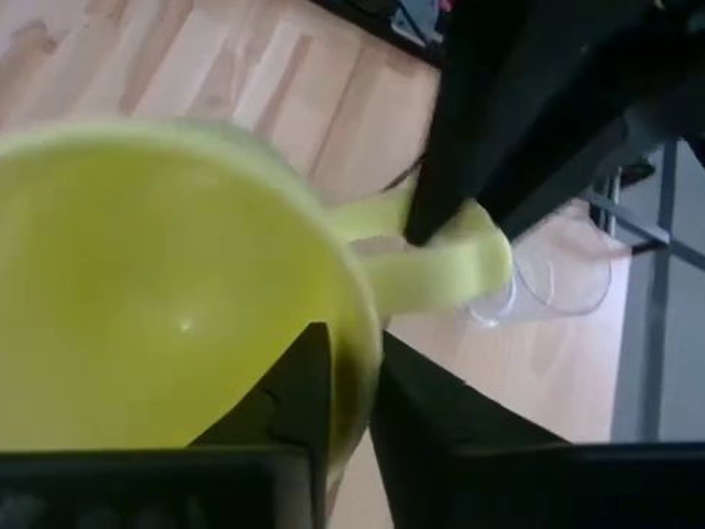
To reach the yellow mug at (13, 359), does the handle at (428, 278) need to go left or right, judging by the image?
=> left
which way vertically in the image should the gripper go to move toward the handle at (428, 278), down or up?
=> up
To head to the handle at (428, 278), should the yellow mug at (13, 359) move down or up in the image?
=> up
